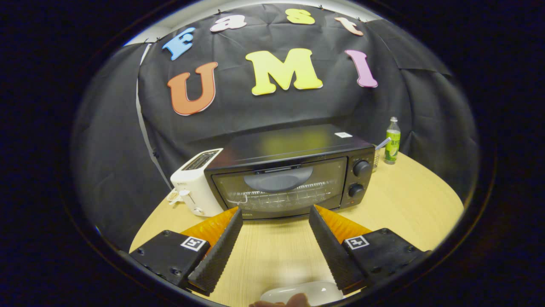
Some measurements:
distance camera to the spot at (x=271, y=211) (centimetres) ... 26.9
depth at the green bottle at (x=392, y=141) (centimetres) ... 38.2
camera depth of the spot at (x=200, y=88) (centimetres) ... 51.9
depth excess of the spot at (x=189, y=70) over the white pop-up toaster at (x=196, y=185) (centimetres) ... 20.6
